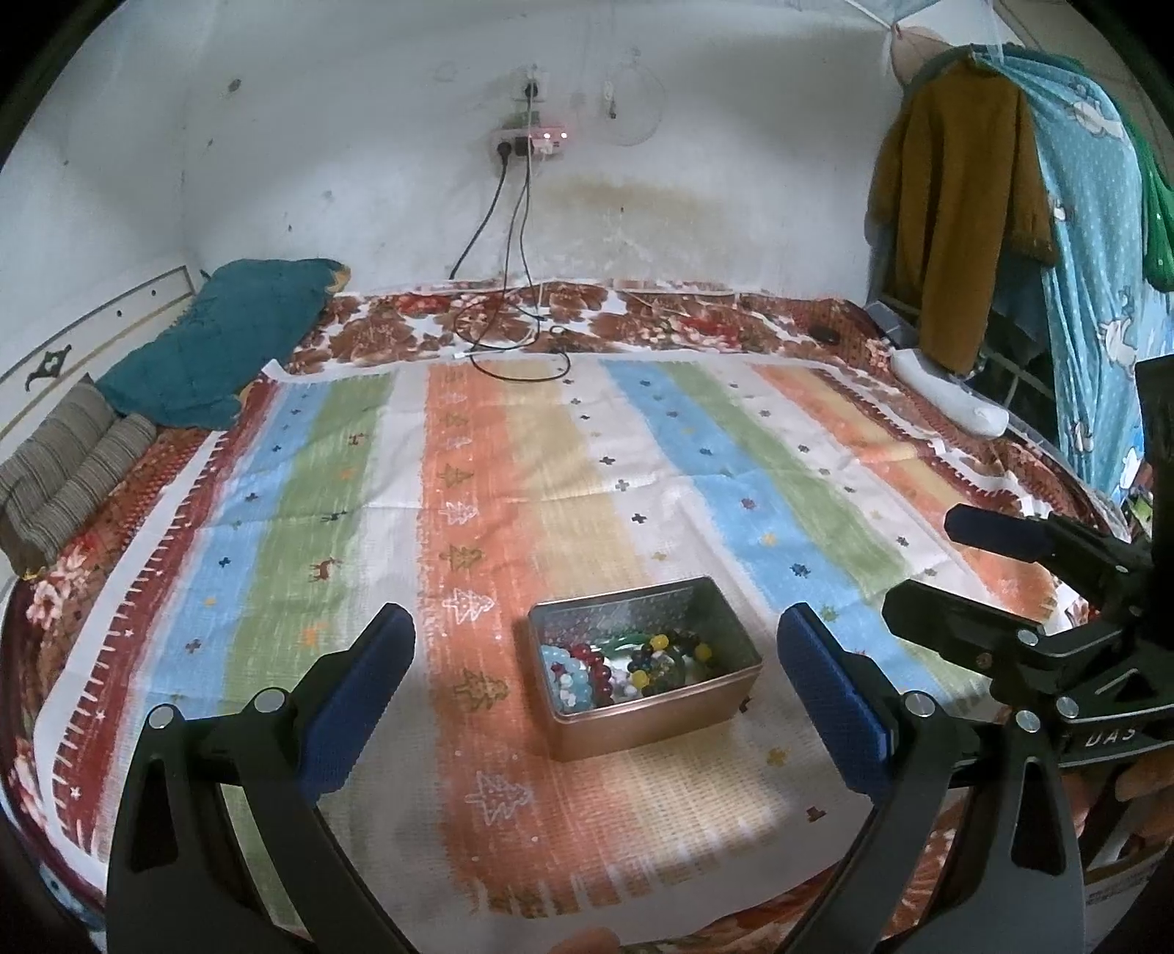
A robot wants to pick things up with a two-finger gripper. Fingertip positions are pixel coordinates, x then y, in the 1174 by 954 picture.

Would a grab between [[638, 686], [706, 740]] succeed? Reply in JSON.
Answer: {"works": true}

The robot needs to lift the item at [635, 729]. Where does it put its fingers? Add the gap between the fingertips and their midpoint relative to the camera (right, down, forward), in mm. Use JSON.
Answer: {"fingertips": [[601, 762], [603, 703]], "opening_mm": 42, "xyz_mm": [5, 152, 249]}

